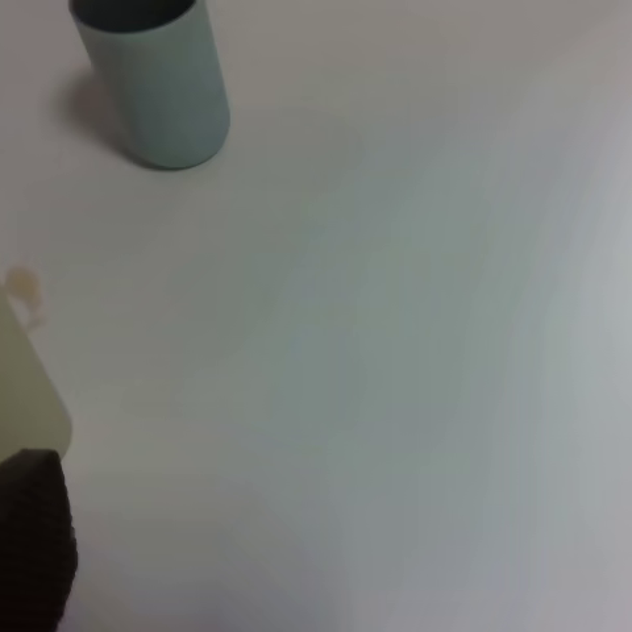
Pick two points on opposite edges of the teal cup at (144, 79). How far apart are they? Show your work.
True span ≈ 6.2 cm
Opposite edges: (105, 89), (219, 63)
Span in pixels = √((219 - 105)² + (89 - 63)²) = 117 px
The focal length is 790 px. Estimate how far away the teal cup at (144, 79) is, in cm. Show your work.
Depth = focal length × true span / span in pixels = 790 × 6.2 / 117 = 41.9 cm
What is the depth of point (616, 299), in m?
0.409
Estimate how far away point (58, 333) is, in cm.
40.3
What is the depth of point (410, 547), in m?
0.332
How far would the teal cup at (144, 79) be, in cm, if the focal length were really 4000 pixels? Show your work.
Depth = focal length × true span / span in pixels = 4000 × 6.2 / 117 = 212.0 cm
